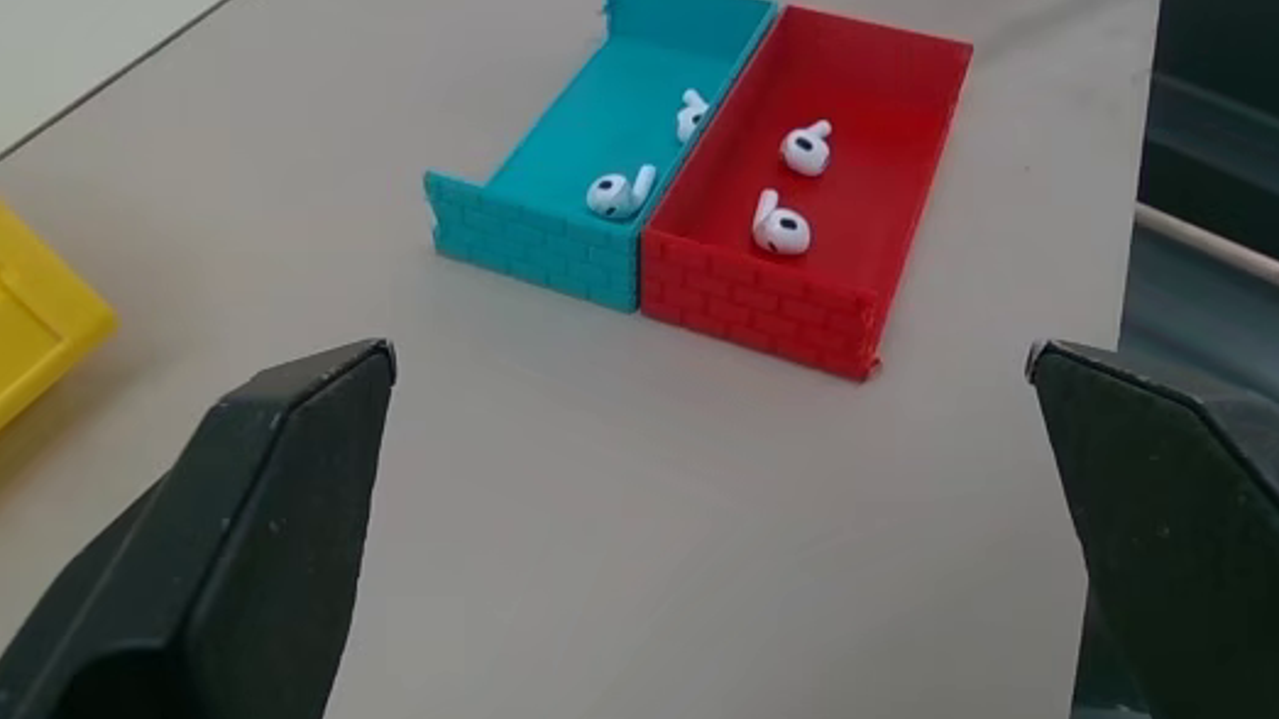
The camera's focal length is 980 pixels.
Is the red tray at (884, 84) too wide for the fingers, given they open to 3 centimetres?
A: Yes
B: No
A
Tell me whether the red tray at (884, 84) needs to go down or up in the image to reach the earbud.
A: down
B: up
A
